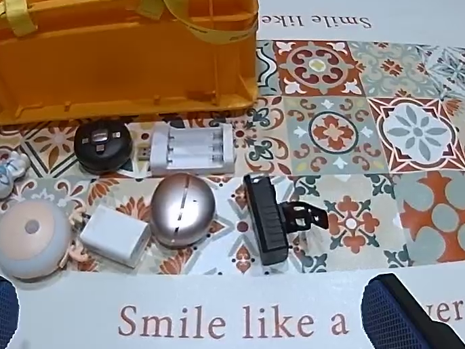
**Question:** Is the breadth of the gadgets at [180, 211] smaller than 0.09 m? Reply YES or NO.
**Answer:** YES

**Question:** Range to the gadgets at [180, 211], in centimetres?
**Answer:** 32.0 cm

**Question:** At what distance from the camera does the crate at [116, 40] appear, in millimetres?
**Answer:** 348 mm

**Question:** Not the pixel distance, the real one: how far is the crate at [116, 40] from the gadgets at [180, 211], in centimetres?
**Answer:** 15.6 cm

